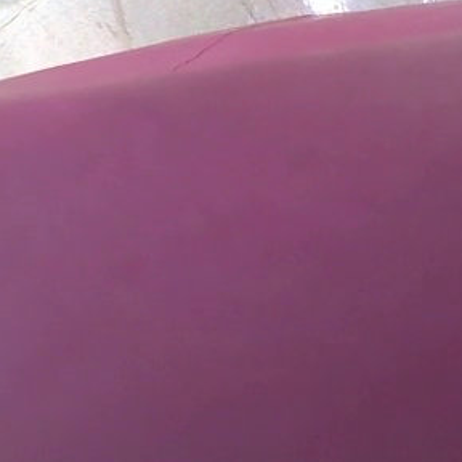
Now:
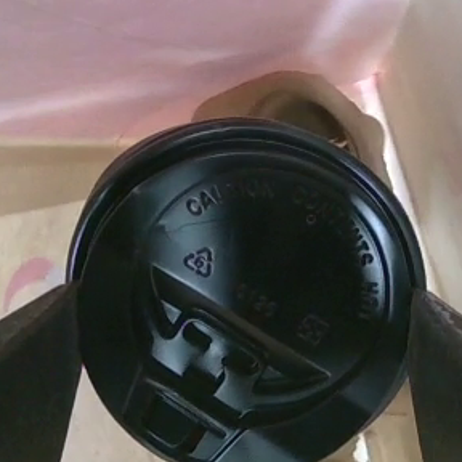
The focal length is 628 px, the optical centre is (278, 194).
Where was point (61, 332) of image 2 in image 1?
on the gripper
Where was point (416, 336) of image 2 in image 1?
on the gripper
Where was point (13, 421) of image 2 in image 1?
on the gripper
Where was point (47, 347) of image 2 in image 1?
on the gripper
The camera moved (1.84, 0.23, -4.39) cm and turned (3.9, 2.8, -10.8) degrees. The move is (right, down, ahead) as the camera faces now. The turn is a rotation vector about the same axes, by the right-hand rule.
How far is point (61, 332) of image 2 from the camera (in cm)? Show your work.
Match in image 1: it moves with the camera, so can't triangulate
Estimated depth ≈ 12.5 cm
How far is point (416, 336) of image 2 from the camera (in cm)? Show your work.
Match in image 1: it moves with the camera, so can't triangulate
Estimated depth ≈ 12.9 cm
